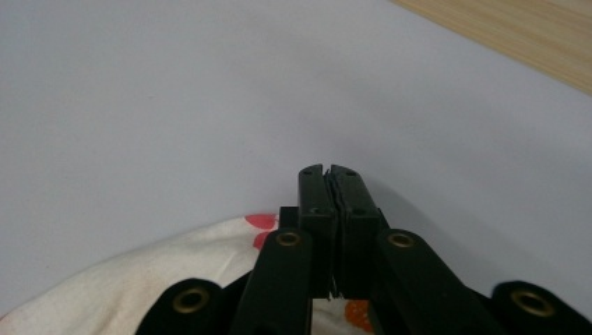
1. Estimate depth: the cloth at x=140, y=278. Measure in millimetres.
~116 millimetres
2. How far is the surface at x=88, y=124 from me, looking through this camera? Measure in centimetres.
~15.7 centimetres
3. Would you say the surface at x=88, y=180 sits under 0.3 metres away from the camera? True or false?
True
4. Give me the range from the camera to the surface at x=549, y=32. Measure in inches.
~7.0 inches
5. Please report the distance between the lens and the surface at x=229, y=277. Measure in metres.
~0.091 metres
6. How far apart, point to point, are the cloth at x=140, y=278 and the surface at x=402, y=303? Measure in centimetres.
~10.2 centimetres
